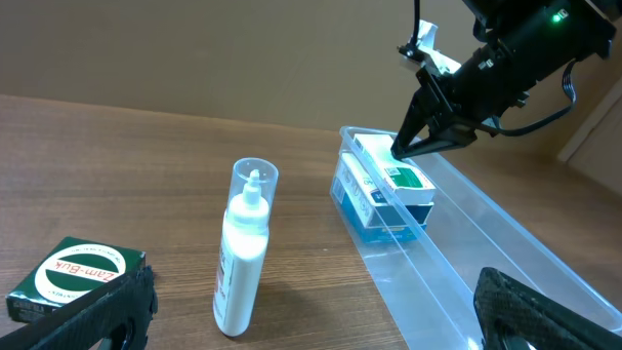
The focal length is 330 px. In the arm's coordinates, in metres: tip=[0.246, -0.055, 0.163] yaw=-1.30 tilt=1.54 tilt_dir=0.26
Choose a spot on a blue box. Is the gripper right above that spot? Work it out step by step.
Blue box: pixel (370, 203)
Spot straight below the gripper: below the picture
Gap right in the picture ≈ 0.088 m
Gap up in the picture ≈ 0.230 m
Picture right, in the arm's axes = (cos(yaw), sin(yaw)) = (cos(-1.30), sin(-1.30)) = (0.267, -0.964)
Picture up, in the arm's axes = (-sin(yaw), cos(yaw)) = (0.964, 0.267)
Move = gap right * picture right + gap up * picture up = 0.088 * (0.267, -0.964) + 0.230 * (0.964, 0.267) = (0.245, -0.023) m
Goal = tip + move = (0.246, -0.055) + (0.245, -0.023) = (0.491, -0.078) m
Length of the move = sqrt(0.245^2 + (-0.023)^2) = 0.246 m
Lined up (within 0.02 m)? 0.246 >= 0.02, so no
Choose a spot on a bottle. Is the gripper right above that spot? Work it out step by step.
Bottle: pixel (243, 253)
Spot straight below the gripper: below the picture
Gap right in the picture ≈ -0.027 m
Gap up in the picture ≈ 0.095 m
Picture right, in the arm's axes = (cos(yaw), sin(yaw)) = (cos(-1.30), sin(-1.30)) = (0.267, -0.964)
Picture up, in the arm's axes = (-sin(yaw), cos(yaw)) = (0.964, 0.267)
Move = gap right * picture right + gap up * picture up = -0.027 * (0.267, -0.964) + 0.095 * (0.964, 0.267) = (0.084, 0.051) m
Goal = tip + move = (0.246, -0.055) + (0.084, 0.051) = (0.330, -0.004) m
Length of the move = sqrt(0.084^2 + 0.051^2) = 0.098 m
Lined up (within 0.02 m)? 0.098 >= 0.02, so no
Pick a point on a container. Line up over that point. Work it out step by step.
Container: pixel (492, 258)
Spot straight below the gripper: below the picture
Gap right in the picture ≈ 0.228 m
Gap up in the picture ≈ 0.199 m
Picture right, in the arm's axes = (cos(yaw), sin(yaw)) = (cos(-1.30), sin(-1.30)) = (0.267, -0.964)
Picture up, in the arm's axes = (-sin(yaw), cos(yaw)) = (0.964, 0.267)
Move = gap right * picture right + gap up * picture up = 0.228 * (0.267, -0.964) + 0.199 * (0.964, 0.267) = (0.253, -0.167) m
Goal = tip + move = (0.246, -0.055) + (0.253, -0.167) = (0.499, -0.222) m
Length of the move = sqrt(0.253^2 + (-0.167)^2) = 0.303 m
Lined up before the move (within 0.02 m)? 0.303 >= 0.02, so no
